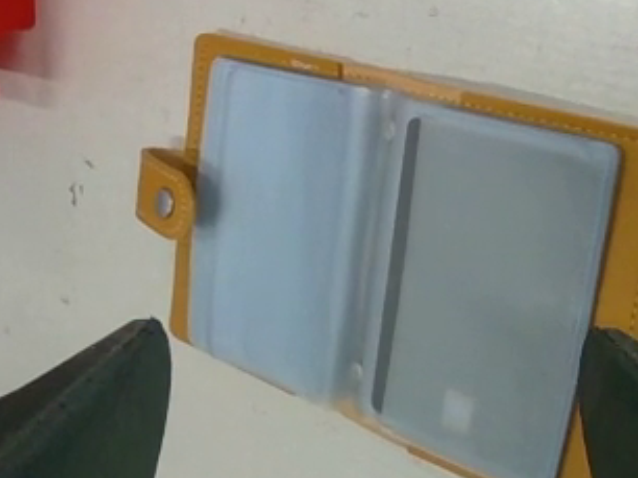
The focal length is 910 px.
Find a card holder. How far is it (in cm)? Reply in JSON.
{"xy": [418, 222], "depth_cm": 24.7}
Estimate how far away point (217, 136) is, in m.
0.284
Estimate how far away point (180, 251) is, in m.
0.306
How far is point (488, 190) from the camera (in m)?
0.230
